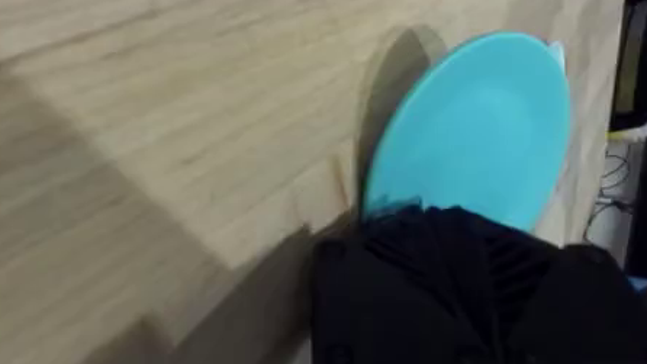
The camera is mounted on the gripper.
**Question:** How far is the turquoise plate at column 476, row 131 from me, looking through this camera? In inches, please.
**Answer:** Somewhere near 8.1 inches.

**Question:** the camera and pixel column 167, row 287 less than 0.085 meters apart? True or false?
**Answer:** false

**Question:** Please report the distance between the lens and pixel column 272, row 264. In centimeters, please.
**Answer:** Somewhere near 15.0 centimeters.

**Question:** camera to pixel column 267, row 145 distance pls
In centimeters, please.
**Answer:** It's roughly 14.1 centimeters from the lens.

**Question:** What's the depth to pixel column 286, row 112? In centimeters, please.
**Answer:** I'd say 14.6 centimeters.

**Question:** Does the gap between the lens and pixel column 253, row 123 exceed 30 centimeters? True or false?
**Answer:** false

